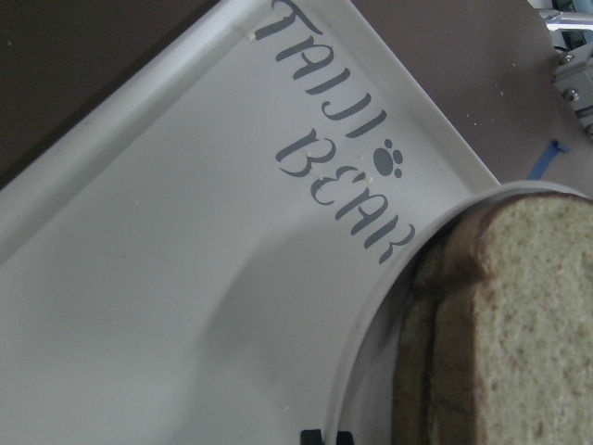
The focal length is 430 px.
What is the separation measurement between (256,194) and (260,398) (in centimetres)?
8.7

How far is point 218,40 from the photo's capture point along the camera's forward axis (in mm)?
187

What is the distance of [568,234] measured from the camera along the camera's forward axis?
15.3cm

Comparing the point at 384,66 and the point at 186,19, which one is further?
the point at 384,66

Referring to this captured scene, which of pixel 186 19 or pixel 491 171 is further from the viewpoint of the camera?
pixel 491 171

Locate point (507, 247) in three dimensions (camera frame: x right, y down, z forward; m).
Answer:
(0.069, 0.007, 0.141)

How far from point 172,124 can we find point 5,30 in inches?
2.58

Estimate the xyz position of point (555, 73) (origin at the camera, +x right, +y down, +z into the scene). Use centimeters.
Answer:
(18.0, -10.5, 29.8)

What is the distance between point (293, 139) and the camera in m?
0.201

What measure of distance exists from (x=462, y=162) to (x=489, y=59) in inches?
3.17

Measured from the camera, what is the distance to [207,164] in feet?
0.594

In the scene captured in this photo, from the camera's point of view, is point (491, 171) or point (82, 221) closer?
point (82, 221)

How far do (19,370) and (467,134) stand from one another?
24.7 centimetres

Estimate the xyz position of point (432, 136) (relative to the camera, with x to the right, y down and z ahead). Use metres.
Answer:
(0.075, -0.049, 0.239)

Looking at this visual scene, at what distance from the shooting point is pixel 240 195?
187 millimetres

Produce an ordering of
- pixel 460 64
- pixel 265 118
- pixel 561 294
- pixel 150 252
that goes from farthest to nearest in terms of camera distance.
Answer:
pixel 460 64 > pixel 265 118 > pixel 150 252 > pixel 561 294

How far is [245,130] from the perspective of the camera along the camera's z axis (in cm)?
19.1

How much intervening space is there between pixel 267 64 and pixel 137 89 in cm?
6.1

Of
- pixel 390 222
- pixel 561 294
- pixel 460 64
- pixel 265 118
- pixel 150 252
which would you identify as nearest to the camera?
pixel 561 294

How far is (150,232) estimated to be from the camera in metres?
0.168

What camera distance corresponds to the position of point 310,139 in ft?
0.674

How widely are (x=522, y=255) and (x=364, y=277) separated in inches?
3.22

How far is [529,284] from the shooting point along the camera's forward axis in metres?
0.141
